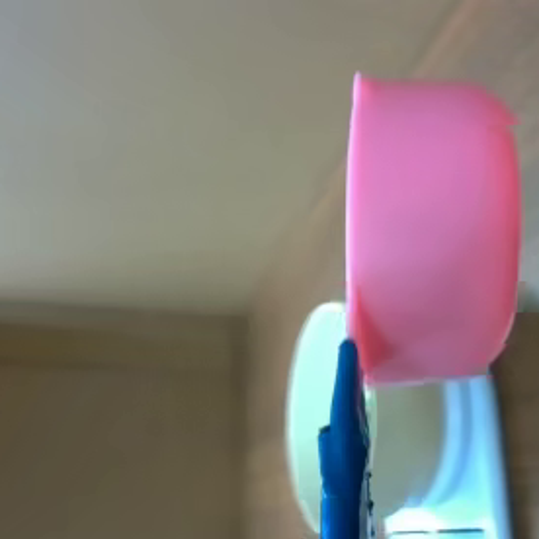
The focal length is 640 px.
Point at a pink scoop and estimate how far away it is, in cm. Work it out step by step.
Location: (432, 213)
Opposite edges: (433, 82), (433, 379)
Size in pixels = 379 - 82 = 297 px
Physical size ≈ 6.2 cm
Distance = focal length × physical size / size in pixels = 640 × 6.2 / 297 = 13.4 cm
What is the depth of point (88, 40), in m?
0.53
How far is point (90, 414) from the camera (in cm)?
112.9
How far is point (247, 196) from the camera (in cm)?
80.7
